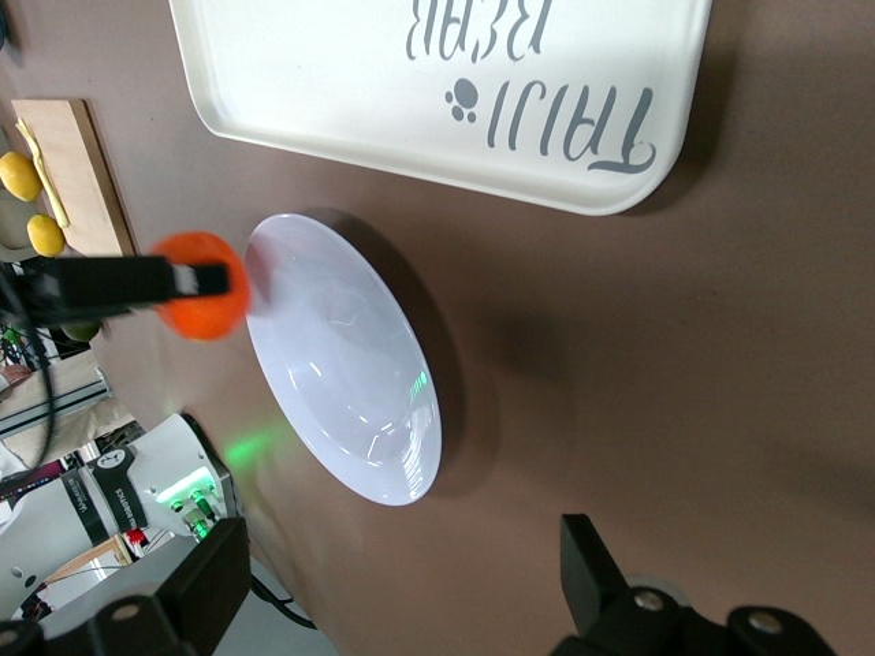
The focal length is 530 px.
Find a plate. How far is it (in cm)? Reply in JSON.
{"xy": [347, 362], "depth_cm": 40.2}
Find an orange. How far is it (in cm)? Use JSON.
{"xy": [205, 320], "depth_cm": 38.3}
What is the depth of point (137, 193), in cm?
62.1
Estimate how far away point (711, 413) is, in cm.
22.2
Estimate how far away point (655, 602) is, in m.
0.102
